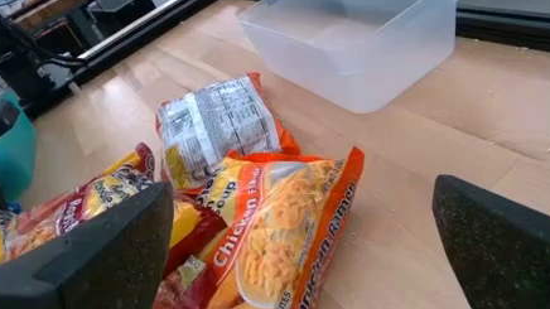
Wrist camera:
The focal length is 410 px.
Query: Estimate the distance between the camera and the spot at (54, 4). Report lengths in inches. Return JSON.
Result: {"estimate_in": 67.0}
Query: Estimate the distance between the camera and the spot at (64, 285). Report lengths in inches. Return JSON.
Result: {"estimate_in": 2.4}
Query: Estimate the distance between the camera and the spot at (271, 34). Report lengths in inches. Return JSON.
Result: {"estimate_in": 14.5}
